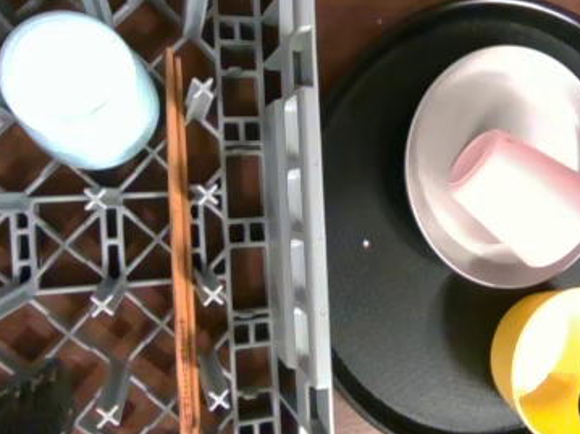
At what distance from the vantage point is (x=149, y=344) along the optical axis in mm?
354

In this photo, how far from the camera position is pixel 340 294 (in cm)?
38.1

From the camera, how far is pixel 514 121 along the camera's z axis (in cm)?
41.0

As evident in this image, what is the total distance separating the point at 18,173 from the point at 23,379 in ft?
0.924

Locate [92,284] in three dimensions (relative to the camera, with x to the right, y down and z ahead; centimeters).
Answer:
(-12.1, 4.2, 33.7)

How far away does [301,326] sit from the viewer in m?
0.311

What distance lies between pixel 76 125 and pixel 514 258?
0.334 meters

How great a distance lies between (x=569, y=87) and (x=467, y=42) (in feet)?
0.309

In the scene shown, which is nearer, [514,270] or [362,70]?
[362,70]

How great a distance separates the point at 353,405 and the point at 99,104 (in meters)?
0.259

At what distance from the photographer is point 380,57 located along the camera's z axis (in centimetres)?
38.0

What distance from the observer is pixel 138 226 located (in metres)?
0.342

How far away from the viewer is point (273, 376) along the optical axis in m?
0.360

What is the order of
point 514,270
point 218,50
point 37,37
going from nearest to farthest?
point 37,37
point 218,50
point 514,270

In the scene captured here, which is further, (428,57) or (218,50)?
(428,57)

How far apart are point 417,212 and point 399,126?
6.7 centimetres

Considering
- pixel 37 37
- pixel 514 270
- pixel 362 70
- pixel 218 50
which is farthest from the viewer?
pixel 514 270

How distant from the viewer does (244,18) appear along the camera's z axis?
1.135 ft

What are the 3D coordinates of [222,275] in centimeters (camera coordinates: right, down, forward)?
(-4.4, 3.8, 35.0)

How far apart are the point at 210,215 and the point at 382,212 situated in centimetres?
12.6

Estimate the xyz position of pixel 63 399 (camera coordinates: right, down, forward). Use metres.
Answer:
(-0.041, 0.033, 0.099)

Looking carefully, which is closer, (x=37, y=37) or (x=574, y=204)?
(x=37, y=37)

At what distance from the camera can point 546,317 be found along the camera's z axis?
1.365ft
